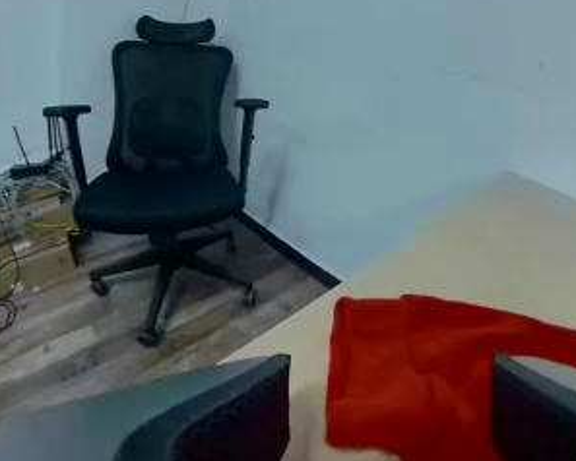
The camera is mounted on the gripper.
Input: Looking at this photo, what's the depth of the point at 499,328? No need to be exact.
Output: 0.14 m
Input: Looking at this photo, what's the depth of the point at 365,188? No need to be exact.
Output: 0.97 m
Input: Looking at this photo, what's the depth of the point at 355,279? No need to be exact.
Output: 0.21 m
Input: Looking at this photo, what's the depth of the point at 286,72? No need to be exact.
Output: 1.09 m
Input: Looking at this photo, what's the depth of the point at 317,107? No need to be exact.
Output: 1.03 m
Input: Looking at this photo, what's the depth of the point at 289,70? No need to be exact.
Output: 1.07 m
